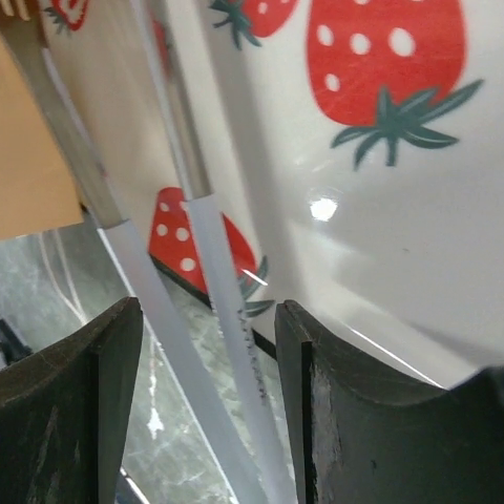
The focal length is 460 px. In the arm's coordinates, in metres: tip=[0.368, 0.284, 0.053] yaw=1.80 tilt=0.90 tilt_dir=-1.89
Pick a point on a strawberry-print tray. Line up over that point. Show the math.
Strawberry-print tray: pixel (428, 130)
Where the gripper would land: (287, 268)
Offset right in the image ~ 0.044 m
Offset up in the image ~ 0.058 m
Image right, in the arm's axes = (cos(yaw), sin(yaw)) = (cos(1.80), sin(1.80)) = (-0.227, 0.974)
Image up, in the arm's axes = (-sin(yaw), cos(yaw)) = (-0.974, -0.227)
Move = offset right * image right + offset up * image up = 0.044 * (-0.227, 0.974) + 0.058 * (-0.974, -0.227) = (-0.066, 0.030) m
New position = tip + move = (0.368, 0.284) + (-0.066, 0.030) = (0.302, 0.314) m
Length of the move = sqrt((-0.066)**2 + 0.030**2) = 0.072 m
Lined up to begin with (within 0.02 m)? 0.072 >= 0.02, so no
